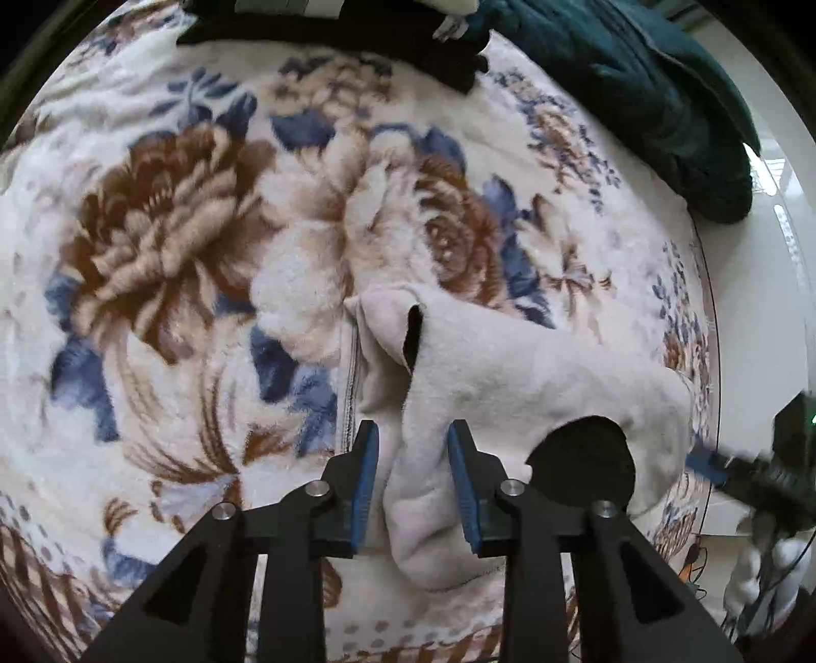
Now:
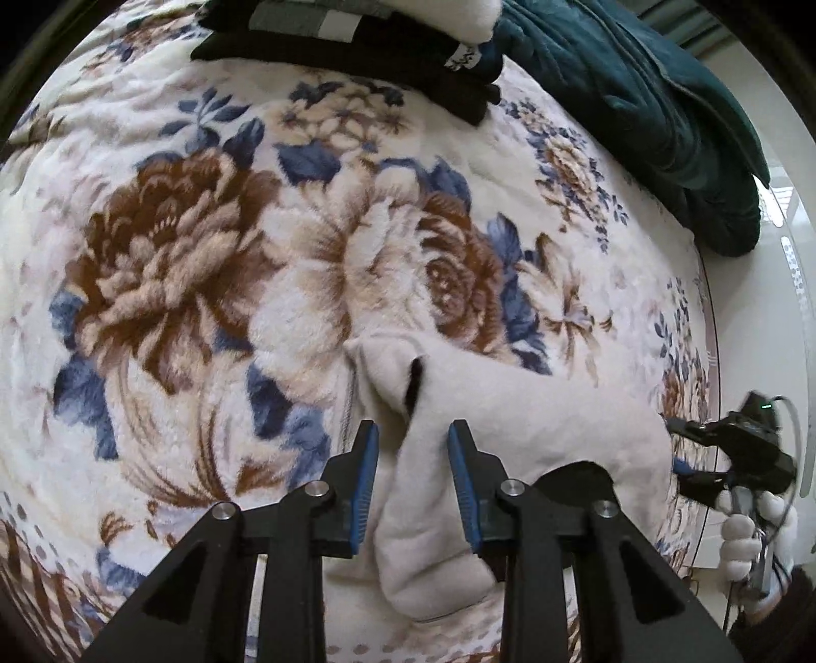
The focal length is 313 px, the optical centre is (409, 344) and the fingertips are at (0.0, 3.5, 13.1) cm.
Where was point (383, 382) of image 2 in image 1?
[383, 332]
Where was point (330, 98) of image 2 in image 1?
[321, 71]
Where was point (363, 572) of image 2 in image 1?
[372, 540]
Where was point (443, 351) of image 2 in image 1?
[444, 302]
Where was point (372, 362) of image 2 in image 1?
[371, 314]
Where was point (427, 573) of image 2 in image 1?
[436, 538]
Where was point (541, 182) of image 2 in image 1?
[533, 146]
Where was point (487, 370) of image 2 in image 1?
[489, 322]
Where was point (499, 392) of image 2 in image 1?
[503, 344]
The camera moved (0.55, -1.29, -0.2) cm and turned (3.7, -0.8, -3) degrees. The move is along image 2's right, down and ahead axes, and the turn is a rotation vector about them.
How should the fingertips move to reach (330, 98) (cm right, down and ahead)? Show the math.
Match in image 1: (321, 71)
Lens distortion: too large to triangulate
Depth ≈ 17.8 cm
Right of the camera ≈ -6.1 cm
Down from the camera ≈ -18.8 cm
Offset = (right, down, depth) − fingertips = (-6.1, -18.8, 17.8) − (0.0, 3.5, 13.1) = (-6.1, -22.3, 4.7) cm
Between the fingers? no
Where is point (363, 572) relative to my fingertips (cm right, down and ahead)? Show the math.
Match in image 1: (372, 540)
Lens distortion: too large to triangulate
Depth ≈ 12.5 cm
Right of the camera ≈ -2.3 cm
Down from the camera ≈ 11.5 cm
Offset = (right, down, depth) − fingertips = (-2.3, 11.5, 12.5) − (0.0, 3.5, 13.1) = (-2.3, 8.0, -0.6) cm
Between the fingers? no
